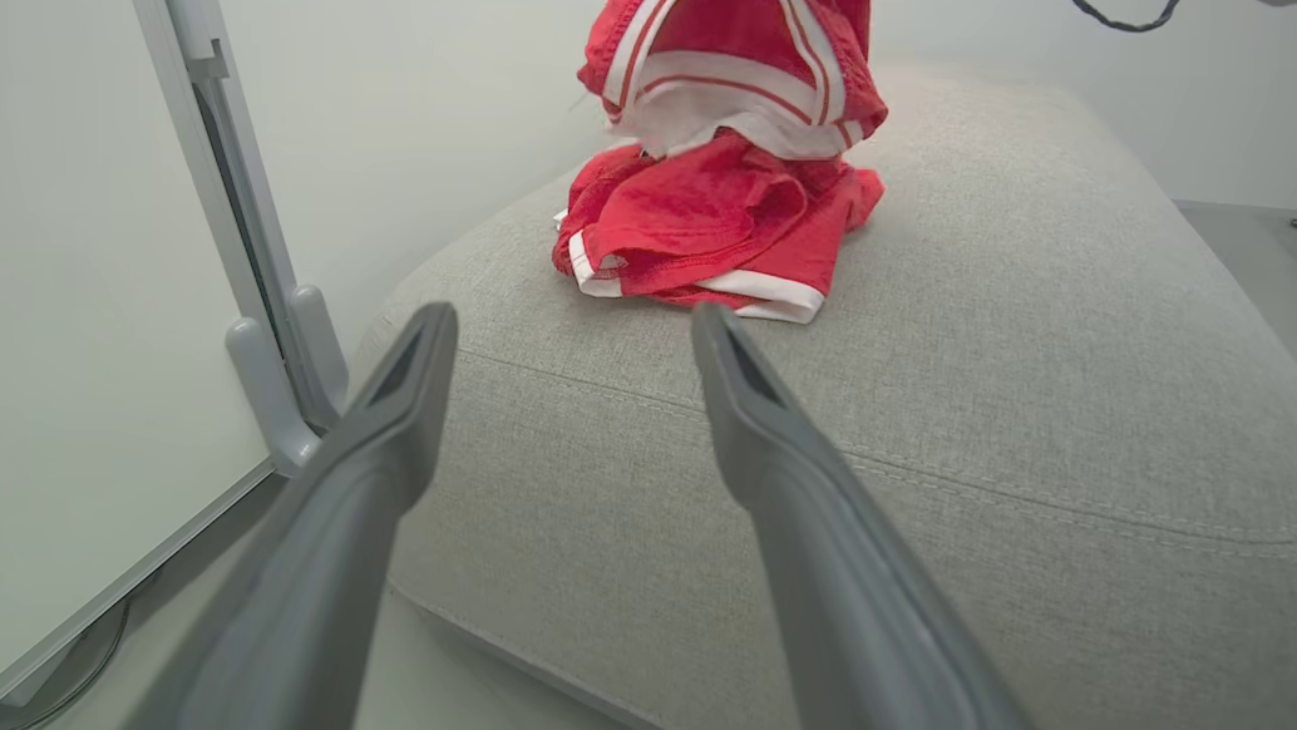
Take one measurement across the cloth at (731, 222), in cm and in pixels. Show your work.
Actual size ≈ 16.0 cm
Edge pixels: (569, 200), (841, 238)
Size in pixels = √((841 - 569)² + (238 - 200)²) = 275 px
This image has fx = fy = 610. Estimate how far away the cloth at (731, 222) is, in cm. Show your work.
Distance from the camera = focal length × actual size / size in pixels = 610 × 16.0 / 275 = 35.5 cm
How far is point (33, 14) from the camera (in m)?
0.424
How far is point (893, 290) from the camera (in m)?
0.331
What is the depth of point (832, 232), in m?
0.327
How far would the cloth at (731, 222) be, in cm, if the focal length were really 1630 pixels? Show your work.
Distance from the camera = focal length × actual size / size in pixels = 1630 × 16.0 / 275 = 94.8 cm
